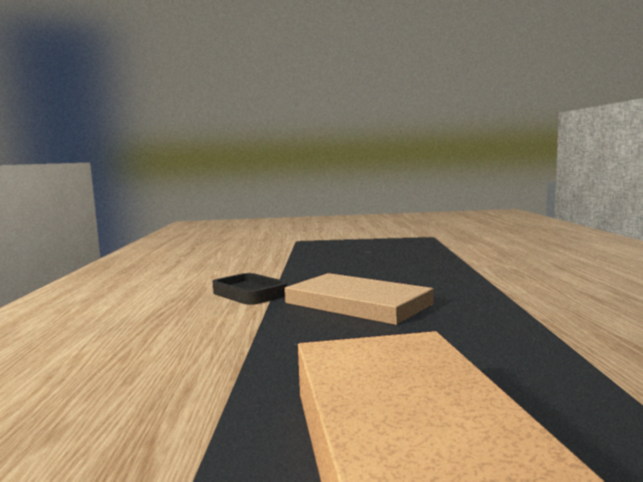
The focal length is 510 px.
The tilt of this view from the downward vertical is 81°.
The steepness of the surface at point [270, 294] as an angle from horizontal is 90°.
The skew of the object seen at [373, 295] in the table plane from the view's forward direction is 52°.
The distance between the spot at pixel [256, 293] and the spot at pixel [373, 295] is 0.11 m.
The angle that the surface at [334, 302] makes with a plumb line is 0°.
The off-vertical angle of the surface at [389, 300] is 89°.
